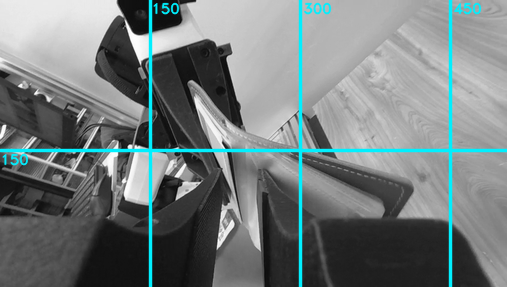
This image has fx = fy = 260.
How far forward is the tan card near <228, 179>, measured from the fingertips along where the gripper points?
0.7 centimetres
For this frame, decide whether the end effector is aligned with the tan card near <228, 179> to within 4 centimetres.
yes
